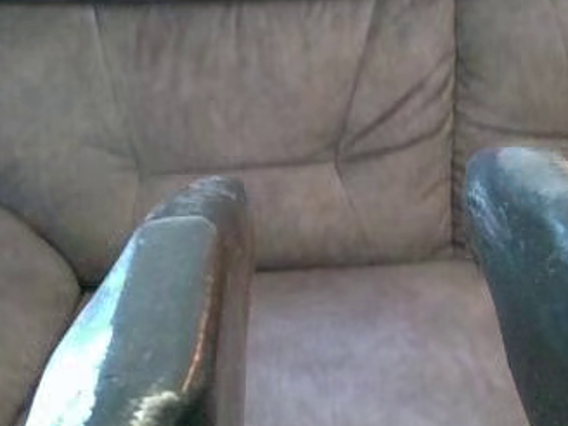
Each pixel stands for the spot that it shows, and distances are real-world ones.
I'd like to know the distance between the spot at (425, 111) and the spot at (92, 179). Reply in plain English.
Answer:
Straight-line distance, the spot at (425, 111) to the spot at (92, 179): 38.3 centimeters.
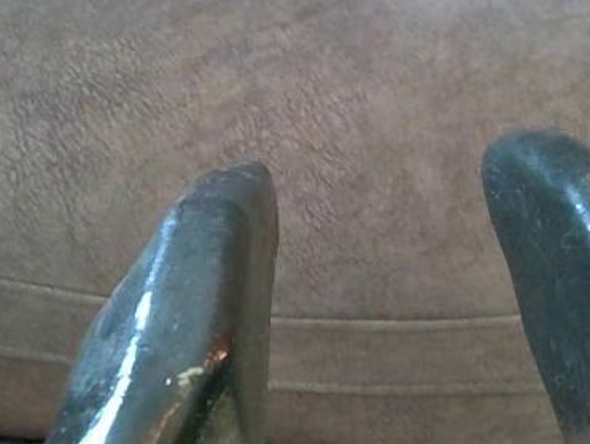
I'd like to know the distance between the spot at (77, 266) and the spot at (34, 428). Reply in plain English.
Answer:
Straight-line distance, the spot at (77, 266) to the spot at (34, 428): 11.4 centimeters.
